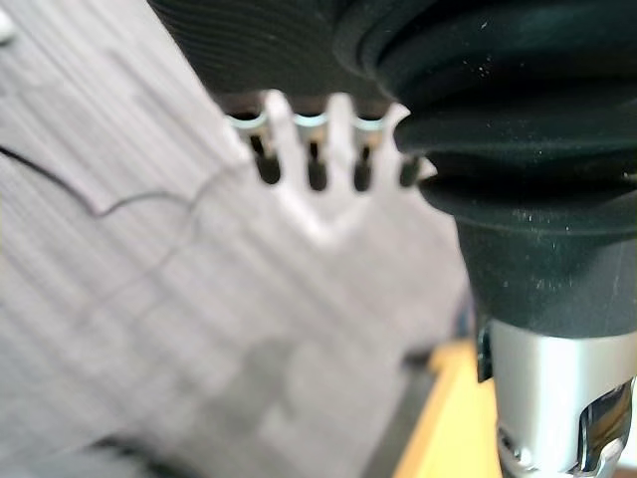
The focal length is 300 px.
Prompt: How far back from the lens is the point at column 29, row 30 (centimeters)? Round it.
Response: Approximately 61 centimeters.

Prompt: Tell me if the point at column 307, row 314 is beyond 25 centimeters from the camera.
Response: yes

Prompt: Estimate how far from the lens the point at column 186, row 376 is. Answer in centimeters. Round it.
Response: That's 49 centimeters.

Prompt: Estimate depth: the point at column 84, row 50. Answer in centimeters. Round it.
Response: Estimated at 65 centimeters.

